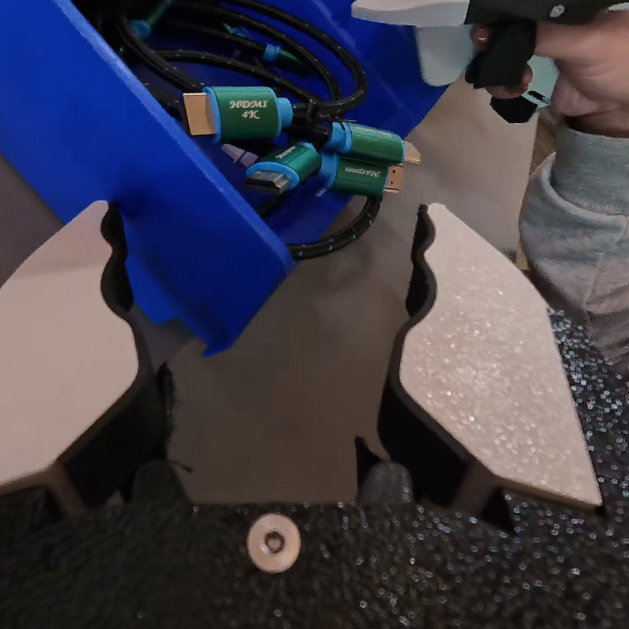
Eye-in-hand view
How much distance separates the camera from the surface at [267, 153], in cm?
Roughly 16.6cm.
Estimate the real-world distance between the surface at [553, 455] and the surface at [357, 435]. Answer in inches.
Roughly 6.8in.
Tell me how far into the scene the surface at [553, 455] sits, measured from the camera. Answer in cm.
Roughly 7.1cm.
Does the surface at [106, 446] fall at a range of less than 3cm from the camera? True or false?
False.
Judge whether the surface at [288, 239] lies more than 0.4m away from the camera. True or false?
False.
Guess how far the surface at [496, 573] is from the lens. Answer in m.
Roughly 0.056m.
